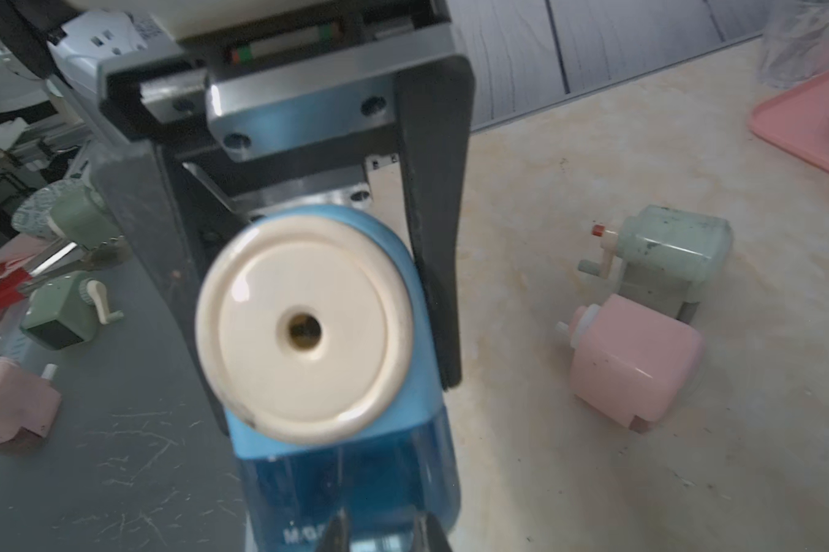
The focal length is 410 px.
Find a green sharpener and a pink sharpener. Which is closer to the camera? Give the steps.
Green sharpener: at (68, 313), depth ~ 49.2 cm
Pink sharpener: at (639, 351), depth ~ 27.2 cm
Compare the depths: 27.2 < 49.2
Answer: pink sharpener
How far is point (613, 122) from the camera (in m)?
0.52
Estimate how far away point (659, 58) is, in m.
0.60
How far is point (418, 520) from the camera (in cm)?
9.0
